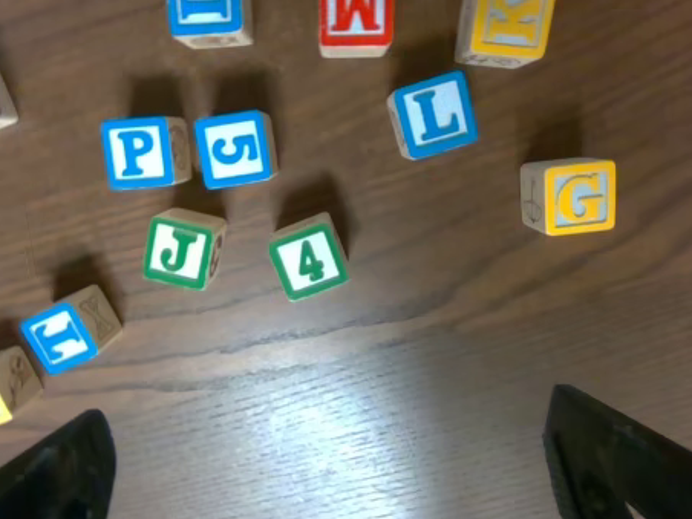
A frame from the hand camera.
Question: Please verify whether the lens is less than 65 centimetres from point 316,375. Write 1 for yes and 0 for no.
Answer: 1

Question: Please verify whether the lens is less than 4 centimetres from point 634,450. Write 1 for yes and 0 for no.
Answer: 0

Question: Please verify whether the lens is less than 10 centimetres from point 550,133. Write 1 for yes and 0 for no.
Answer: 0

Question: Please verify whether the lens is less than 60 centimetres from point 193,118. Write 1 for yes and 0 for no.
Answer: 1

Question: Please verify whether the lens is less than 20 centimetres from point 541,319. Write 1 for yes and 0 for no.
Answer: 0

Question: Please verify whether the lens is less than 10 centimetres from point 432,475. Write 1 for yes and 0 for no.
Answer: 0

